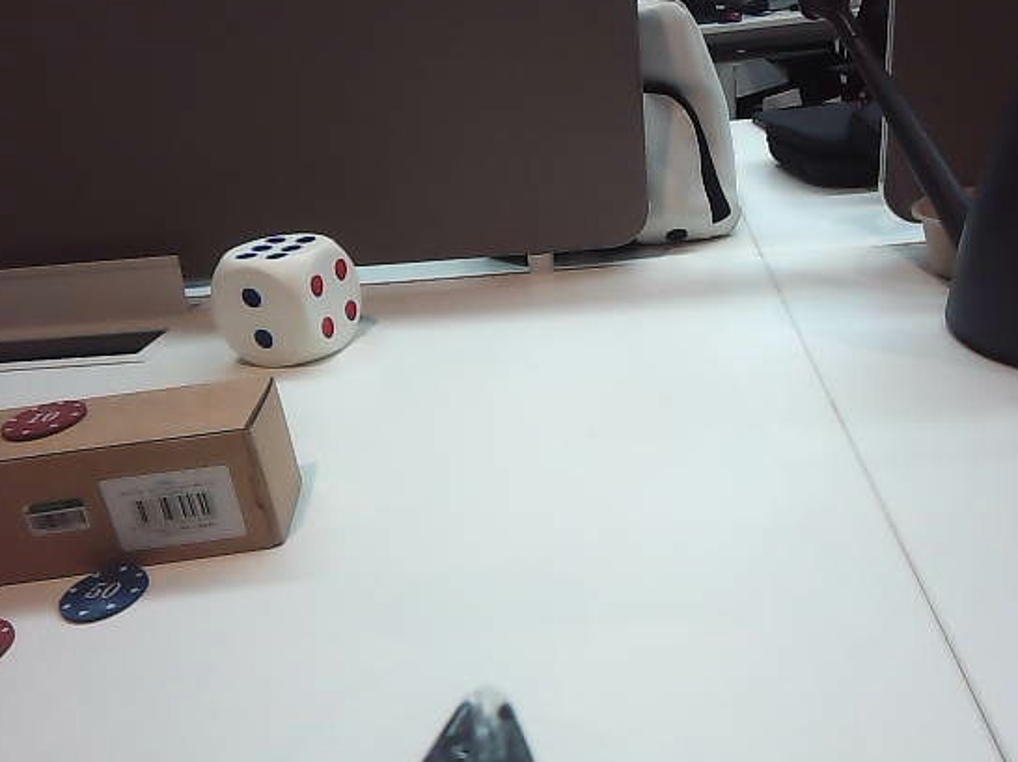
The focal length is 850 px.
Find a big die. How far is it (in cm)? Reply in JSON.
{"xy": [289, 299], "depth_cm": 60.7}
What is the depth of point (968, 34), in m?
0.654
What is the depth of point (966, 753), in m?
0.277
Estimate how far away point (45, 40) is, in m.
0.700
